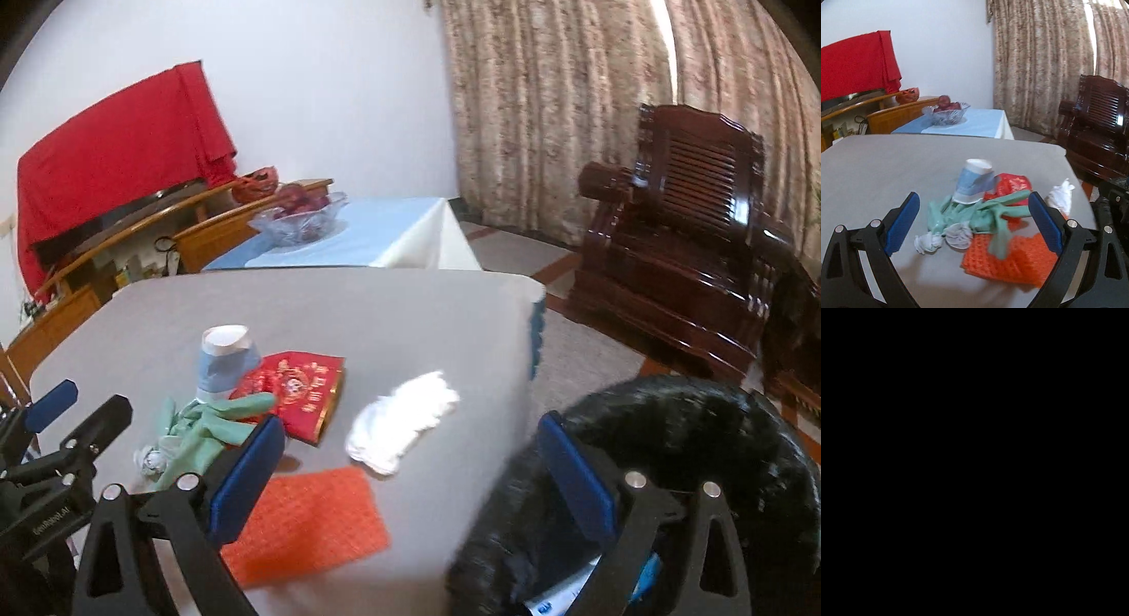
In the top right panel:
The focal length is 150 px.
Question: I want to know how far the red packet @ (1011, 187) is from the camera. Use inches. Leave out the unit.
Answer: 10.3

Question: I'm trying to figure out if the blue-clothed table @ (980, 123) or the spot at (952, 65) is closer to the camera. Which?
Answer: blue-clothed table @ (980, 123)

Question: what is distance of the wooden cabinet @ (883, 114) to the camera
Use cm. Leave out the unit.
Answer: 106.2

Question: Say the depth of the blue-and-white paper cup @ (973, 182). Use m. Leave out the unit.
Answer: 0.241

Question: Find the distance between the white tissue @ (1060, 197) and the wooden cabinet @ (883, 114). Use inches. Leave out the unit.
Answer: 52.9

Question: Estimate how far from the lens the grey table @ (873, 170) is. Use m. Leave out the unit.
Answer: 0.377

